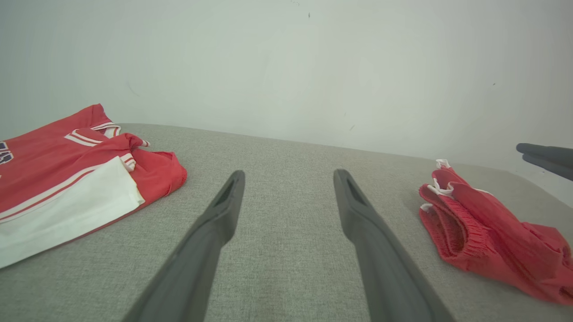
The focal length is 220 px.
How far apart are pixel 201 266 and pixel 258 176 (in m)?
0.242

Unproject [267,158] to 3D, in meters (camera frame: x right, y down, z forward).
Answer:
(-0.035, -0.019, 0.357)

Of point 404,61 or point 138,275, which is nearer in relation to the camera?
point 138,275

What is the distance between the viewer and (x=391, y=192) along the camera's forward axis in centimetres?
33.2

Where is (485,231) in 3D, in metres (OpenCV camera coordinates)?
(0.206, 0.065, 0.218)

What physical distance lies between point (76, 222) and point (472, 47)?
85.0 centimetres

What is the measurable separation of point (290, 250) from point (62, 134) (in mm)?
386

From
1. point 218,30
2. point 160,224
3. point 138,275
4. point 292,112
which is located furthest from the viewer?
point 292,112

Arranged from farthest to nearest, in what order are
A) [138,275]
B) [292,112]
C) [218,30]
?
[292,112] > [218,30] > [138,275]

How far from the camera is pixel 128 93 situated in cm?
52.8

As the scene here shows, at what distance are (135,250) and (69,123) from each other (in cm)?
30.9

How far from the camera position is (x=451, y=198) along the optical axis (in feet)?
0.857

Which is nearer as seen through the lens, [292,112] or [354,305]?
[354,305]

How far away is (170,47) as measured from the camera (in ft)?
1.607

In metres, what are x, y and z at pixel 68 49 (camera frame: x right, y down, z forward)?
(-0.513, -0.282, 0.468)

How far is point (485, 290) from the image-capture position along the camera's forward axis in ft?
0.710

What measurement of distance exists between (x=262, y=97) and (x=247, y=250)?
1.469 ft

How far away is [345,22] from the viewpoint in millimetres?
496

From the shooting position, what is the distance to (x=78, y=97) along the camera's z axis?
520mm

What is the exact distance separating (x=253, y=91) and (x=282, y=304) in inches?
19.73

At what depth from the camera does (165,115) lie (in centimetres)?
56.5

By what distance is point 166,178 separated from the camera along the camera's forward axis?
0.829ft
